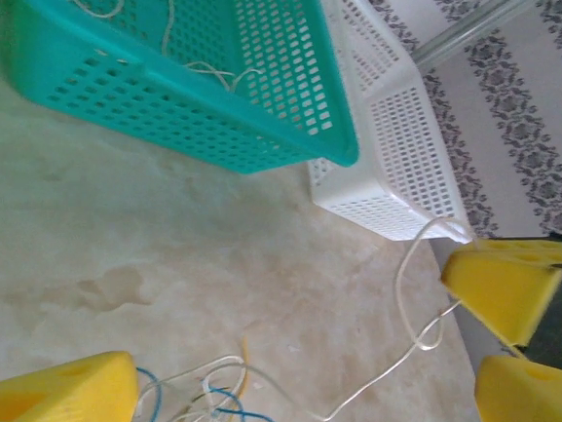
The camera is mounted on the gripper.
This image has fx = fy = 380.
Please state the horizontal and vertical adjustment that aligns the gripper's axis with the teal basket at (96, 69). Measure in centimeters. Round it. Answer in JSON. Count right and up as positive. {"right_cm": -11, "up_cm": 6}
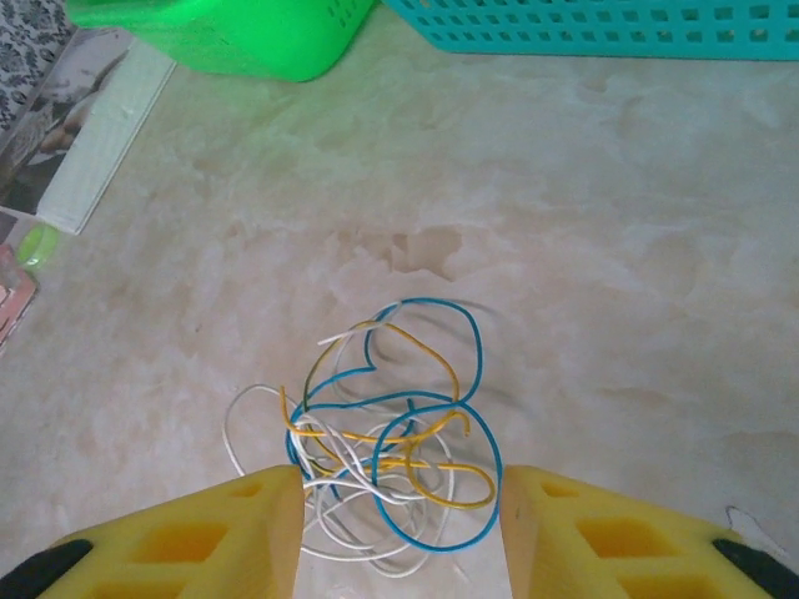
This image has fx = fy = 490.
Please state the horizontal and vertical adjustment that aligns the gripper's axis with the teal basket at (728, 30). Measure in centimeters. Round it. Answer in JSON. Positive means right and up. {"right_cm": 12, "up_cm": 9}
